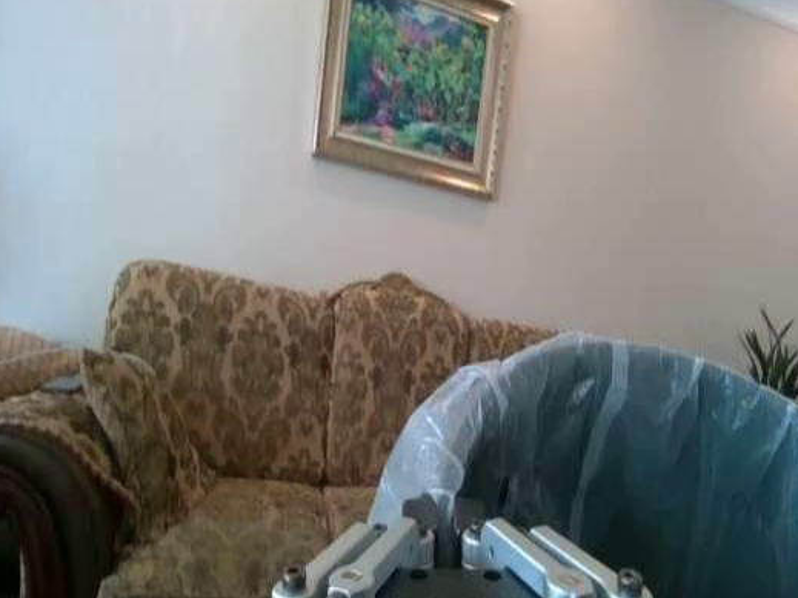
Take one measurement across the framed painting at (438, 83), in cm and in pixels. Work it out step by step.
Physical span ≈ 79.5 cm
Edge pixels: (321, 72), (505, 90)
Span in pixels = sqrt((505 - 321)^2 + (90 - 72)^2) = 185 px
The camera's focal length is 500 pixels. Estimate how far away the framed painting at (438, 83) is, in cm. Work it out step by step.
Depth = focal length * physical span / span in pixels = 500 * 79.5 / 185 = 214.9 cm
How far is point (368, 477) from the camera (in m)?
1.77
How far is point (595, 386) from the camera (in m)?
0.29
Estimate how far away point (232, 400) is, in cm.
166.0
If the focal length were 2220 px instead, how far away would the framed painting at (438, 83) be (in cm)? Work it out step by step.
Depth = focal length * physical span / span in pixels = 2220 * 79.5 / 185 = 954.0 cm
